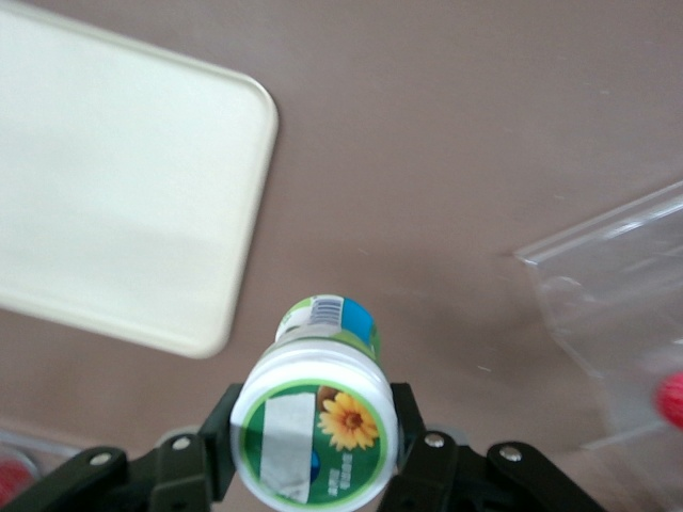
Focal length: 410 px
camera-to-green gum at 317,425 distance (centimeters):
12.7
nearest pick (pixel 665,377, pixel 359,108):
pixel 359,108
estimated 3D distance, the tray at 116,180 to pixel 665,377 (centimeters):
57.4
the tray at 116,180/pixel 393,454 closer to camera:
pixel 393,454
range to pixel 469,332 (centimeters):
40.9
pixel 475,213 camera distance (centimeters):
38.1
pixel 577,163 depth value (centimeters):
36.9
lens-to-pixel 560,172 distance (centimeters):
37.1
